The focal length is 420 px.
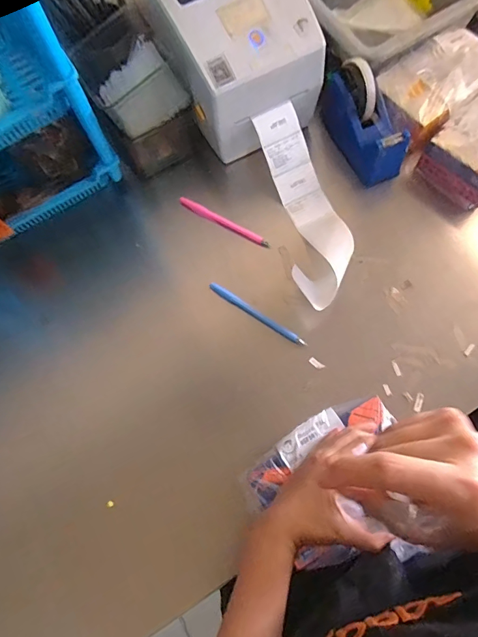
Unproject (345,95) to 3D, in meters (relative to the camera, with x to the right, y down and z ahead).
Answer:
(0.152, -0.317, 0.603)

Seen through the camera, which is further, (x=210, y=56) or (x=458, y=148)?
(x=458, y=148)

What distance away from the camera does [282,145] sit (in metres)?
0.611

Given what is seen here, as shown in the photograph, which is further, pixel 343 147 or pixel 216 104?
pixel 343 147

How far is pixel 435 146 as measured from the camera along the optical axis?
0.596m

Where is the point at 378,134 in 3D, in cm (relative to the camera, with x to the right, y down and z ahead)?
(19.7, -25.8, 59.3)

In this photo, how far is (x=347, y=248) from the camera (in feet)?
1.917

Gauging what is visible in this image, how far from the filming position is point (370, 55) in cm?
60.8

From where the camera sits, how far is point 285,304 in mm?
591

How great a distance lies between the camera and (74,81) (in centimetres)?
49.6

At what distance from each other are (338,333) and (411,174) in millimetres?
302

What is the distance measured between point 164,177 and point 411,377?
498mm

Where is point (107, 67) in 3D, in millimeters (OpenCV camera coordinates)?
(-186, -354, 608)

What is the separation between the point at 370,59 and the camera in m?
0.606

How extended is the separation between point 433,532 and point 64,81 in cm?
55.6

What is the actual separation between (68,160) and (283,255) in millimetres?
356

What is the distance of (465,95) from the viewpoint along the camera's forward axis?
1.977 feet

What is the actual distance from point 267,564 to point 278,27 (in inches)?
24.19

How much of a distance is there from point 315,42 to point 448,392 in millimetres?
481

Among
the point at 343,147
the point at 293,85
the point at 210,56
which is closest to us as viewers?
the point at 210,56

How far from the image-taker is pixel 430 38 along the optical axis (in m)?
0.633

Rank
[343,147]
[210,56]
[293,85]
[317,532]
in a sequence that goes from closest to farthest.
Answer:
1. [317,532]
2. [210,56]
3. [293,85]
4. [343,147]

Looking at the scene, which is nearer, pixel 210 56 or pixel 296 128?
pixel 210 56
